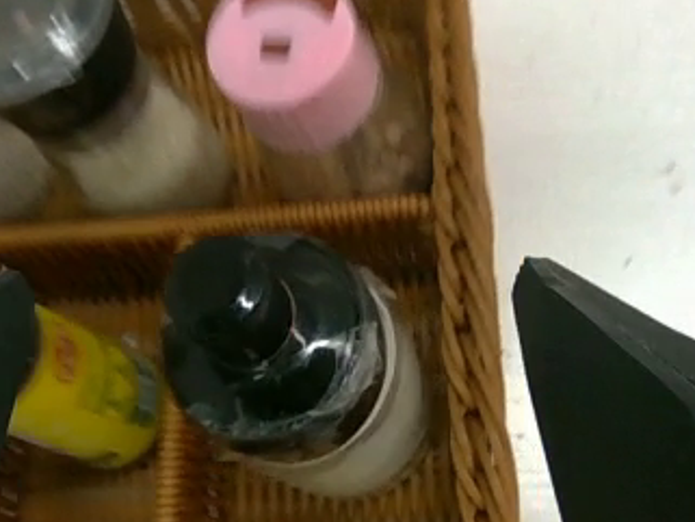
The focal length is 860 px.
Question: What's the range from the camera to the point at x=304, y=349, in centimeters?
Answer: 21

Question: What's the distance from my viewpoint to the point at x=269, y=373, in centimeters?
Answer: 20

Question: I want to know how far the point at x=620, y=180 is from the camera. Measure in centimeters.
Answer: 34

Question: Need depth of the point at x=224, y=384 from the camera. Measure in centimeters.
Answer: 21

